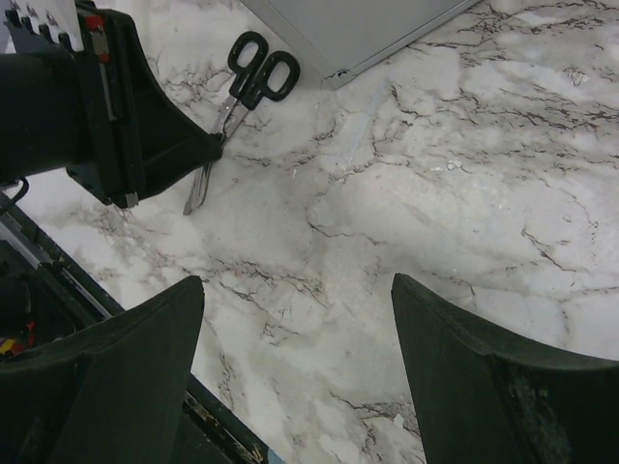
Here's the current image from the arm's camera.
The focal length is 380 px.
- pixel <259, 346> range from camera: 26 centimeters
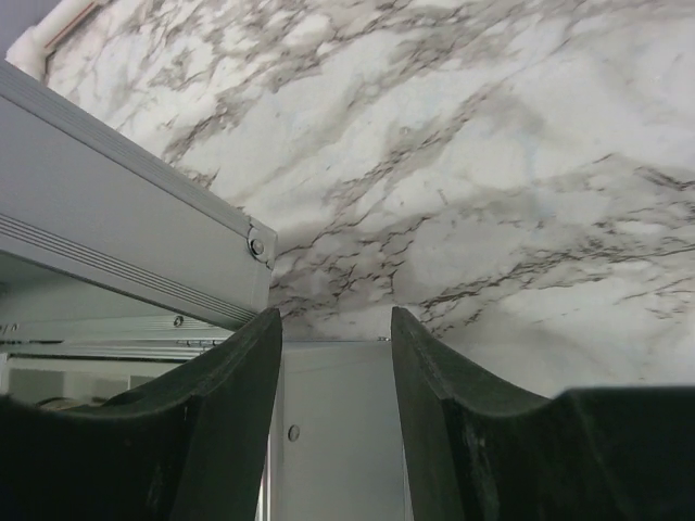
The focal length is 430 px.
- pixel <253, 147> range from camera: 34 centimeters
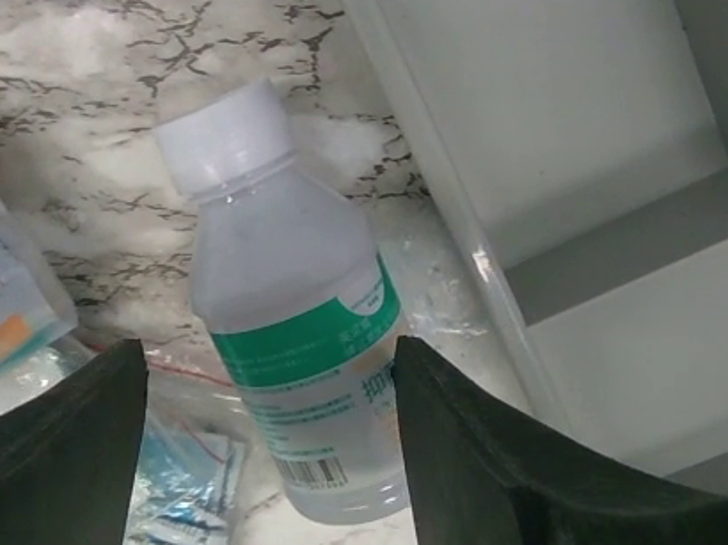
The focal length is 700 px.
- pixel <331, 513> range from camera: 16 centimeters
